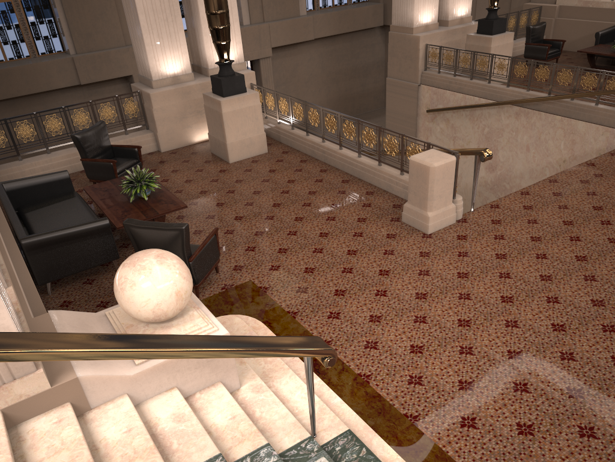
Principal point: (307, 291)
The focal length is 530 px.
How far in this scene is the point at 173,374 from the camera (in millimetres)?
3398

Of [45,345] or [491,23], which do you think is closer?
[45,345]

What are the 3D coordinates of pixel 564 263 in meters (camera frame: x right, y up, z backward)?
(2.60, 0.28, -5.35)

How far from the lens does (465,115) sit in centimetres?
1082

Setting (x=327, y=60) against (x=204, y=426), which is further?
(x=327, y=60)

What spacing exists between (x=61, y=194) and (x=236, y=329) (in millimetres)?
3708

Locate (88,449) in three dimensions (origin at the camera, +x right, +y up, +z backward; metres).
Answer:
(-1.14, -0.82, -2.76)

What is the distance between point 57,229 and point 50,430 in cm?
297

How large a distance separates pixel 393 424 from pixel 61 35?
47.5ft

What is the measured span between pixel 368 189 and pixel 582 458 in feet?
15.1

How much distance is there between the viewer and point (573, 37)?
42.5 feet

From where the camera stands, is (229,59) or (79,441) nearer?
(79,441)

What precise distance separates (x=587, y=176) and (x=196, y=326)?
5950 mm

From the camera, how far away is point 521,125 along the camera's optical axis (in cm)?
983

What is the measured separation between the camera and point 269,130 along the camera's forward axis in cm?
924

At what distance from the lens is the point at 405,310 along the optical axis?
4906 mm

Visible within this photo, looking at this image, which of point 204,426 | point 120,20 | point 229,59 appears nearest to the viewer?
point 204,426

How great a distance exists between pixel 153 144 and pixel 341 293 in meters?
5.49

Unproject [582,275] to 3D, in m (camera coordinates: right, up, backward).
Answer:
(2.68, 0.16, -5.16)

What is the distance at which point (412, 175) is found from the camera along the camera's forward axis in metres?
5.94

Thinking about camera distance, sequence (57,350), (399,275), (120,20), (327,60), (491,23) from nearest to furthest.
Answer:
(57,350) → (399,275) → (491,23) → (120,20) → (327,60)

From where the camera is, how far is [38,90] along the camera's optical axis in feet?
44.2

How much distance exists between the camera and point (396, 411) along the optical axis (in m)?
3.90
